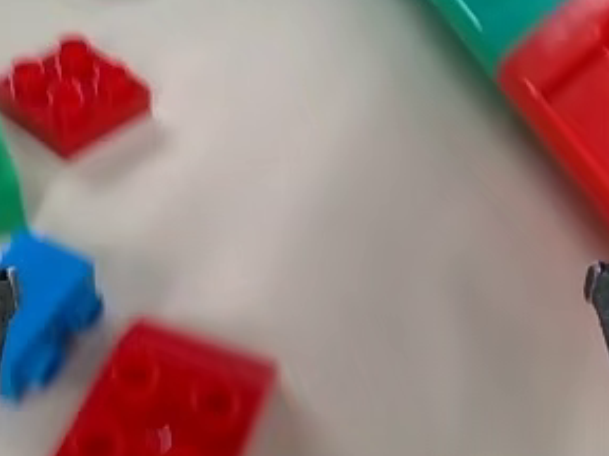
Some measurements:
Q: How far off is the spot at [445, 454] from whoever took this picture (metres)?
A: 0.176 metres.
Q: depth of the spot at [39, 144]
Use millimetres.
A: 230 millimetres.
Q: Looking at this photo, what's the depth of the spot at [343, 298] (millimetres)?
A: 203 millimetres.
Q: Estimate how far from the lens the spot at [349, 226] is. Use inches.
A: 8.7 inches.
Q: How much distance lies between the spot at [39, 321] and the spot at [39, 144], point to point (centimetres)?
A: 8.0 centimetres.
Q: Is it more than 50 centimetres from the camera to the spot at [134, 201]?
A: No.
